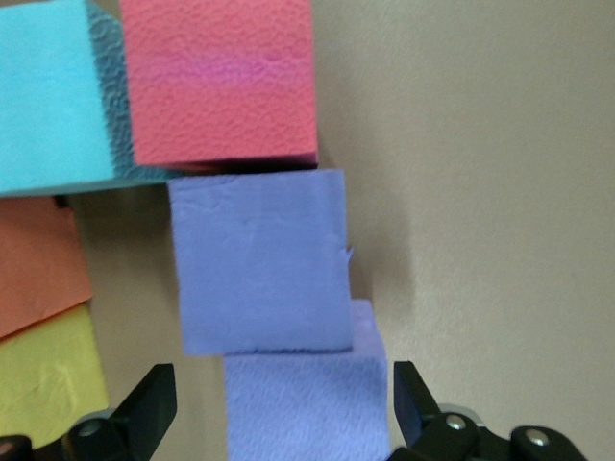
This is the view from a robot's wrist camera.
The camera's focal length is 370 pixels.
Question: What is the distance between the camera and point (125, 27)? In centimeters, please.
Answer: 11.0 centimeters.

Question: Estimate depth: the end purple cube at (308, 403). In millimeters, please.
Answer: 124 millimeters.

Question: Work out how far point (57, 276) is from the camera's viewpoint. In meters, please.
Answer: 0.165 meters.

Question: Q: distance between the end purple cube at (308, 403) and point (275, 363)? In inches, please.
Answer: 0.7 inches.

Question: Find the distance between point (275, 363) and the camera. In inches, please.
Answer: 4.9 inches.

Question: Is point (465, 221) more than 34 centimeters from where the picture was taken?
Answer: Nope.

